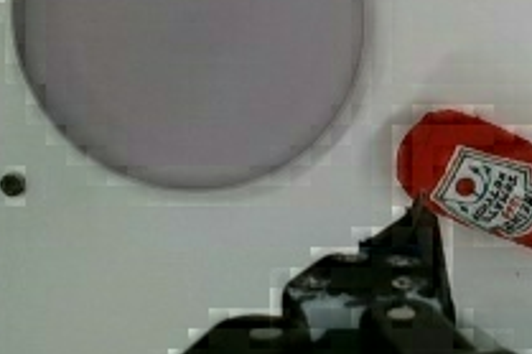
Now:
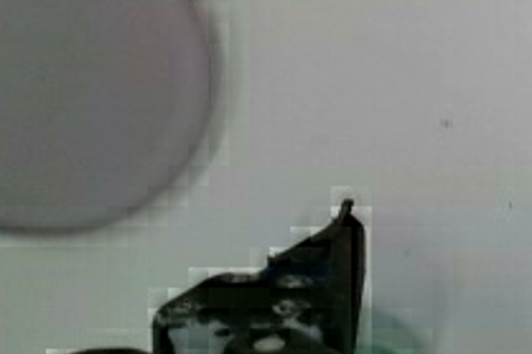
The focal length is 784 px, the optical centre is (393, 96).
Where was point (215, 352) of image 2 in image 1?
on the gripper
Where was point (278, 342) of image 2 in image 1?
on the gripper
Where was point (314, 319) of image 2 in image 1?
on the gripper
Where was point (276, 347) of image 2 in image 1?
on the gripper
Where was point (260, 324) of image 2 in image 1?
on the gripper
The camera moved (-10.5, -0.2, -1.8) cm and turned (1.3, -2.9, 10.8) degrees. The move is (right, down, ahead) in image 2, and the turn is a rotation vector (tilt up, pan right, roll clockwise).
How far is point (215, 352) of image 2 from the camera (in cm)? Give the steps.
Same point in image 1: it moves with the camera, so can't triangulate
Depth ≈ 10.5 cm
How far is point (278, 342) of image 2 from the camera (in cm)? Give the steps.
Same point in image 1: it moves with the camera, so can't triangulate
Depth ≈ 10.1 cm
